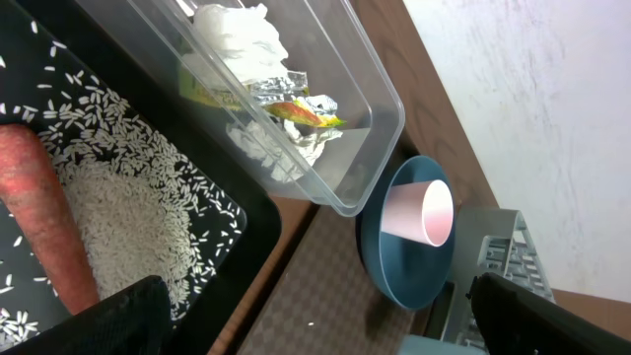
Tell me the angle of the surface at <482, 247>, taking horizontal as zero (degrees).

77°

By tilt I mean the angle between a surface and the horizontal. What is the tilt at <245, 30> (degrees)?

13°

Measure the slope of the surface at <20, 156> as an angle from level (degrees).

7°

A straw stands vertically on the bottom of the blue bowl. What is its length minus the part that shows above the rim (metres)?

0.042 metres

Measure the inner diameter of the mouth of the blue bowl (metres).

0.189 metres

